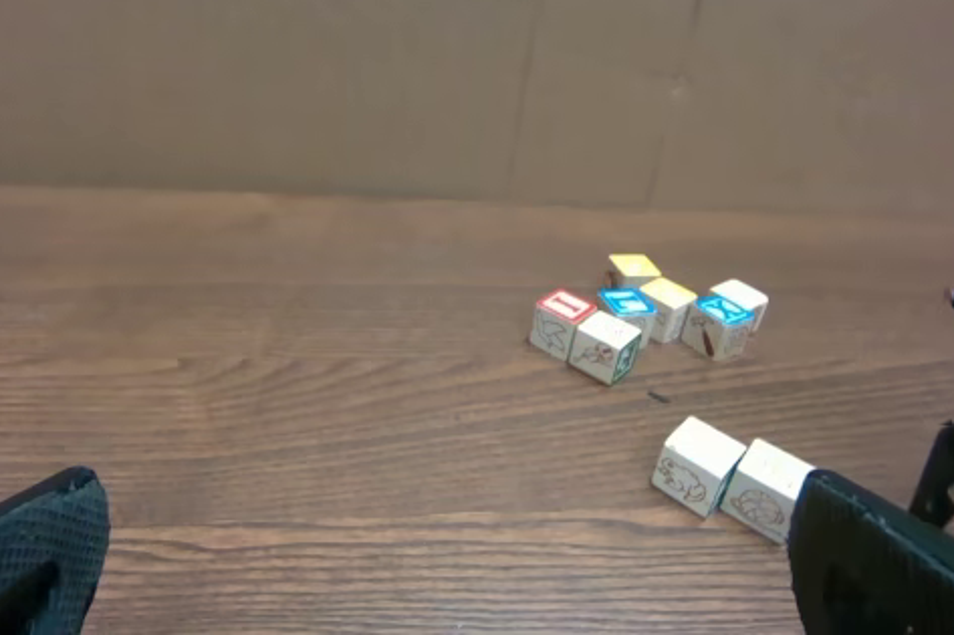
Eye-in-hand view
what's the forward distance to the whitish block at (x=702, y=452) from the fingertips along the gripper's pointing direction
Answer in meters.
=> 0.17 m
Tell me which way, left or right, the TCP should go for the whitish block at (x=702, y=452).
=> Right
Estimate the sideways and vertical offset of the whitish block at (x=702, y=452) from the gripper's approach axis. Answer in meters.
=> 0.13 m right; 0.14 m down
